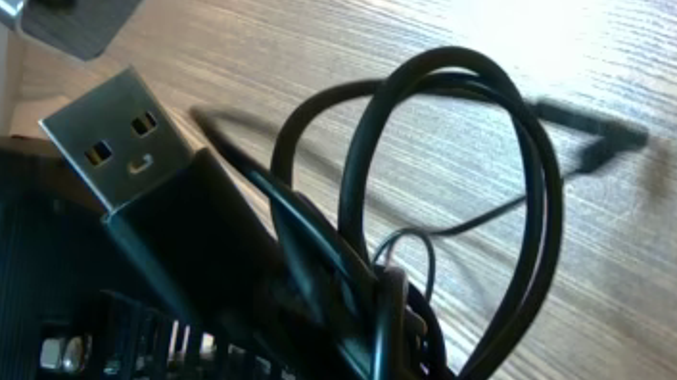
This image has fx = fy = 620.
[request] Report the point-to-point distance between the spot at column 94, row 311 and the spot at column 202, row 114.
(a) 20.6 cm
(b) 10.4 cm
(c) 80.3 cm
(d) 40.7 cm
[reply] (d) 40.7 cm
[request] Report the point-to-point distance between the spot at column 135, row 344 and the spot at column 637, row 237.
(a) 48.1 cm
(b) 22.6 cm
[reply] (b) 22.6 cm
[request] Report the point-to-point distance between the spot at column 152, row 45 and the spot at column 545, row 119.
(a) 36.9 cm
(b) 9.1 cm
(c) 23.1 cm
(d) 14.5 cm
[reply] (a) 36.9 cm
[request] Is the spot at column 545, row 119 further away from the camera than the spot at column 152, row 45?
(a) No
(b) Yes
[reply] (a) No
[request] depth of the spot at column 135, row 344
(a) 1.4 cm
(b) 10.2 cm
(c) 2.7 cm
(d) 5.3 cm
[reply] (b) 10.2 cm
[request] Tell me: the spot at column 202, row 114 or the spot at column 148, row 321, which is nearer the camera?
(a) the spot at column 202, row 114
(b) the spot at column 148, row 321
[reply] (b) the spot at column 148, row 321
